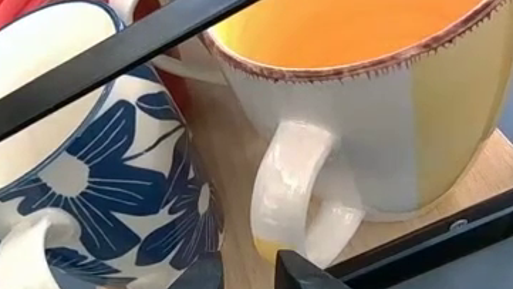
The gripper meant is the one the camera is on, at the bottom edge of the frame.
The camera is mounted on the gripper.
What's the left-right and up-down distance between where the gripper is pointing and the orange mug at (374,71)? Answer in a sentence. Aiming the tool tip at the orange mug at (374,71) without moving forward requires 3.3 cm to the right and 4.4 cm up.
If the gripper moves 2 cm in the direction it points, is it still short of the orange mug at (374,71), or not? yes
